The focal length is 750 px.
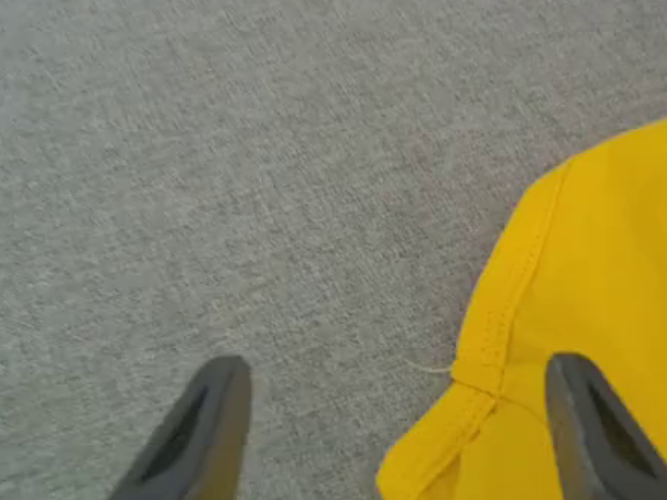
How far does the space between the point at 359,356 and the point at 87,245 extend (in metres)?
0.070

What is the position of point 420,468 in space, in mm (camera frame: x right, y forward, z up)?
(18, 154, -46)

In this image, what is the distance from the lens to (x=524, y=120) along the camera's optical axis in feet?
0.707

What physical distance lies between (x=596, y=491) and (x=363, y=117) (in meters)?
0.151

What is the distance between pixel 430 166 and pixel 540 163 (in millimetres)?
31

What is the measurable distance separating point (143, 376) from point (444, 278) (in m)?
0.073

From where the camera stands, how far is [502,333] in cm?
16.6

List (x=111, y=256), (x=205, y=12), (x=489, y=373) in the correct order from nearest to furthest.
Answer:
(x=489, y=373), (x=111, y=256), (x=205, y=12)

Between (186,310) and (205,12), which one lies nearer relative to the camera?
(186,310)

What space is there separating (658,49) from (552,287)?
0.381ft

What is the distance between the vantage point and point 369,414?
0.549ft

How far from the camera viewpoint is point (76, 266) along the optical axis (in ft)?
0.605

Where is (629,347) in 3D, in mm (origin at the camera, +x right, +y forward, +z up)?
(64, 157, -21)

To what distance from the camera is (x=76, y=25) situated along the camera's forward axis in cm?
23.1

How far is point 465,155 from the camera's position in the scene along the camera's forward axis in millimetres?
207

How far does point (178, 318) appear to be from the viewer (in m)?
0.178

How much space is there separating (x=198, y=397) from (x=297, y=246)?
0.096 metres

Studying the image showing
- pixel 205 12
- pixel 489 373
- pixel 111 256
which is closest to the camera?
pixel 489 373

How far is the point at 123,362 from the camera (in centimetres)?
17.2

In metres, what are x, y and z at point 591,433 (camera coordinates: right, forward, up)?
(0.030, 0.085, -0.022)

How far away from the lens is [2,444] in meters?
0.162

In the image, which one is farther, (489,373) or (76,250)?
(76,250)
